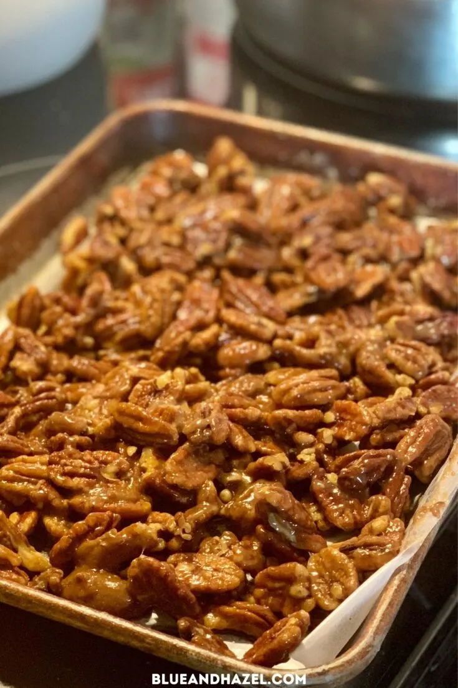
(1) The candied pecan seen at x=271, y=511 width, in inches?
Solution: 0.6 in
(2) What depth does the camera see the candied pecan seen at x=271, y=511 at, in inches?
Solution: 16.7 in
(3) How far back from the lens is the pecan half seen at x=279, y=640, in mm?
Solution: 392 mm
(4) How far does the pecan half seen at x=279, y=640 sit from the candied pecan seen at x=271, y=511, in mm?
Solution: 51 mm
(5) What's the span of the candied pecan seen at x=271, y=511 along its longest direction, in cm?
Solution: 3.2 cm
